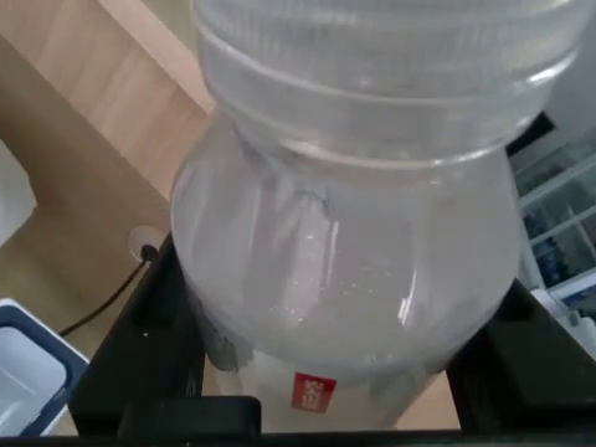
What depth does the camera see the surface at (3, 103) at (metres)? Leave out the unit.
0.45
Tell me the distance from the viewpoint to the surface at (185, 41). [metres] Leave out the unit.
0.27
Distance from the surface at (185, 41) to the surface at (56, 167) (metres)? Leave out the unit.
0.29
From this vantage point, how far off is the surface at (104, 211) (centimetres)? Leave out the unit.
47
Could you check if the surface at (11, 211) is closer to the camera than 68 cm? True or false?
True
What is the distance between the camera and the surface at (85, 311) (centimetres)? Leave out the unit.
39
